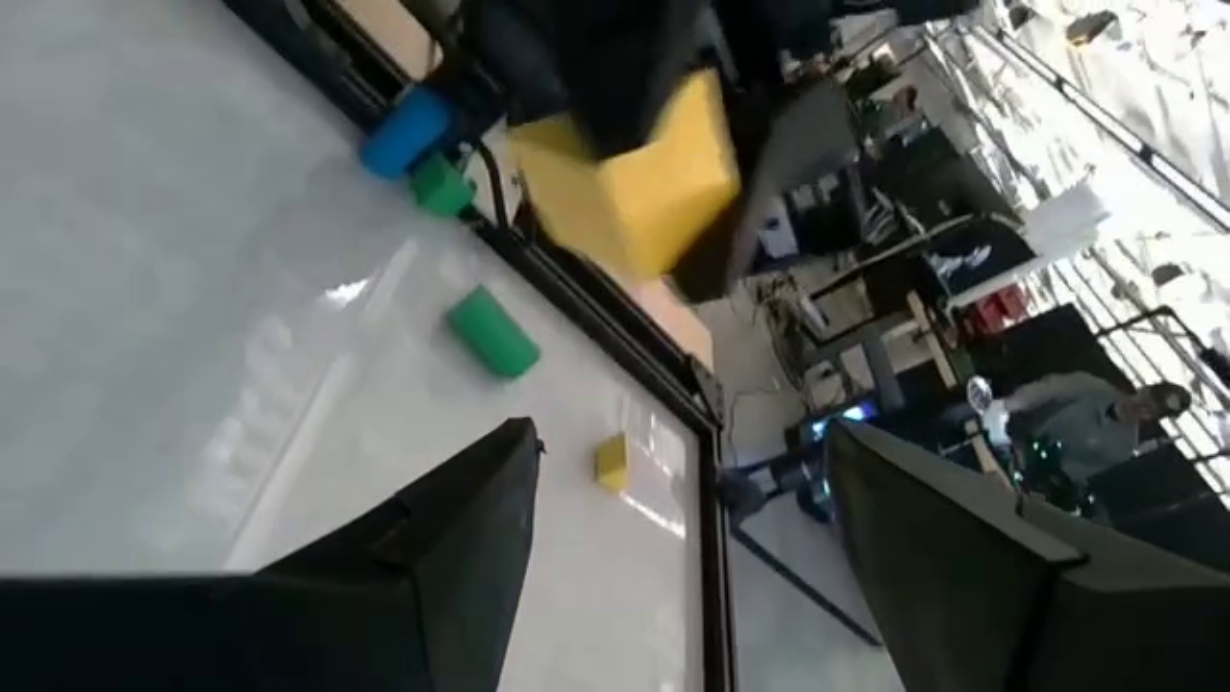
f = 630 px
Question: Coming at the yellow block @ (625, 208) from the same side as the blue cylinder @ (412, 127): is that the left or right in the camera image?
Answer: Left.

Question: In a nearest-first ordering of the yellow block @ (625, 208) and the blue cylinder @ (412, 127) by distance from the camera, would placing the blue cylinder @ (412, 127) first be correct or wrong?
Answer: Wrong.

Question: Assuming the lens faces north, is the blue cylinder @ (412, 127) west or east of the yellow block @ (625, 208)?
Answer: West.

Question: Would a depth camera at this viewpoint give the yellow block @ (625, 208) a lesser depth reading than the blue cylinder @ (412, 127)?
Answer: Yes.

